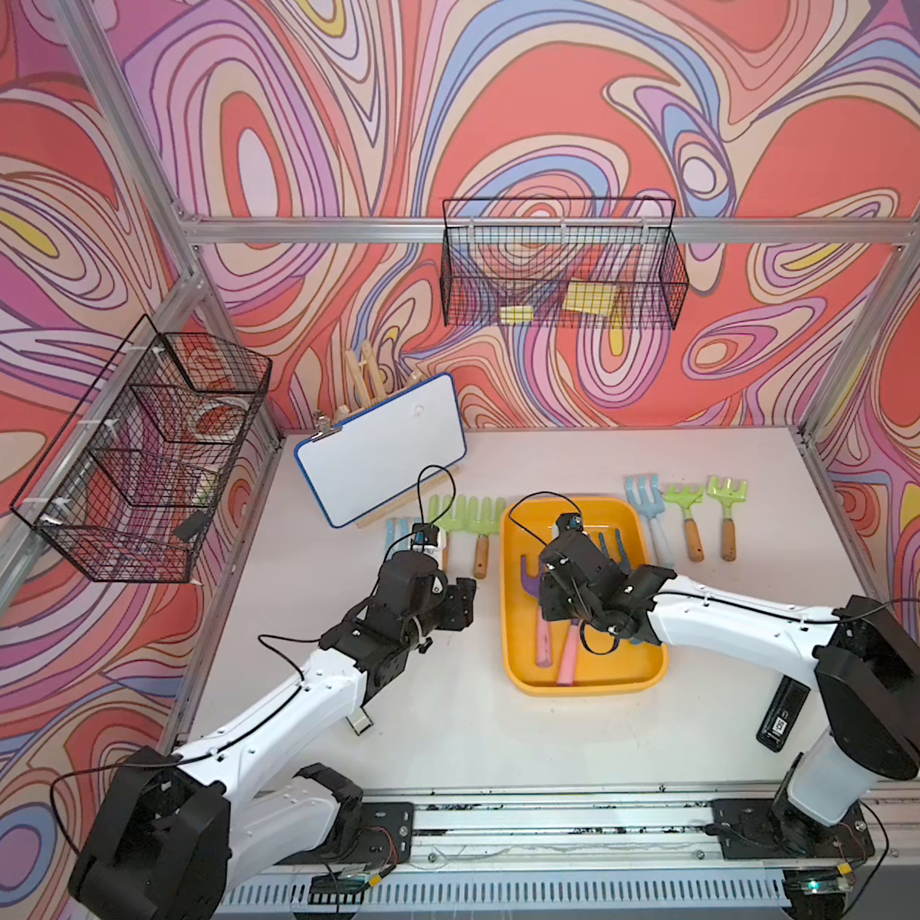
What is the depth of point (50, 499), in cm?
63.3
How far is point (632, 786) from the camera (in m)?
0.809
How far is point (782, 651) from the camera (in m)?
0.495
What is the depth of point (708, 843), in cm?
74.4
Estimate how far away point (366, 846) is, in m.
0.735
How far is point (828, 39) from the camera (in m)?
0.745
